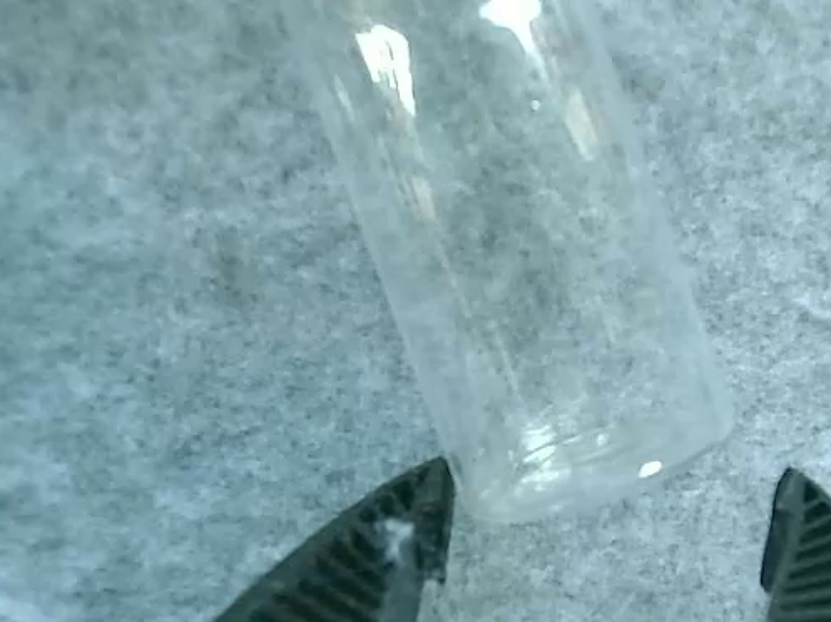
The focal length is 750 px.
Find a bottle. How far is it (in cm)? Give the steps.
Position in the image: (469, 97)
Endpoints: (368, 244), (638, 150)
Size in pixels = sqrt((638 - 368)^2 + (244 - 150)^2) = 286 px
Actual size: about 5.1 cm
Depth = focal length * actual size / size in pixels = 750 * 5.1 / 286 = 13.4 cm
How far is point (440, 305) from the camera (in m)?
0.127
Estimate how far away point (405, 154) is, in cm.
12.6
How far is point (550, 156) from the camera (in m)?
0.132
